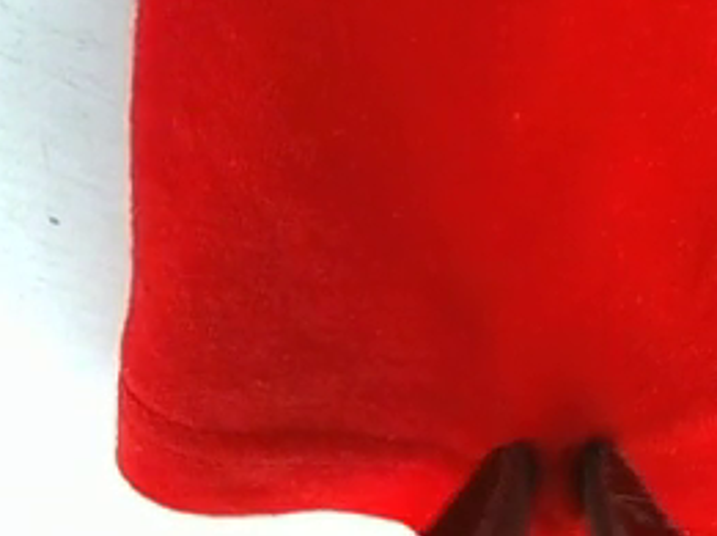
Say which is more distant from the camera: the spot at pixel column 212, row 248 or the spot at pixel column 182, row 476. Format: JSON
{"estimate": "spot at pixel column 182, row 476"}

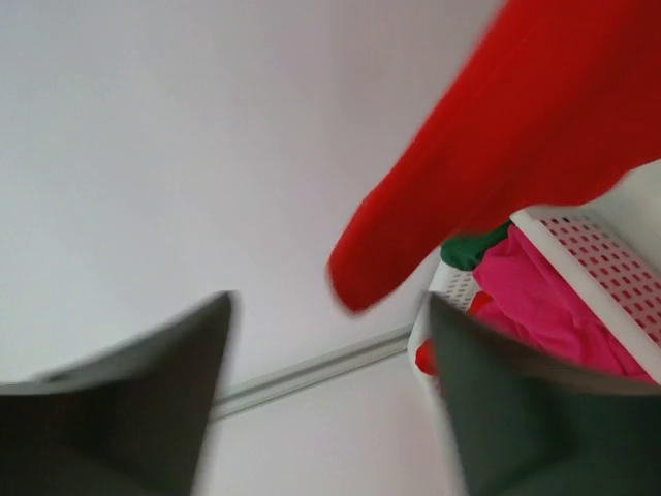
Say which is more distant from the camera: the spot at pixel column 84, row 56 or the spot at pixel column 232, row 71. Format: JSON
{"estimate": "spot at pixel column 232, row 71"}

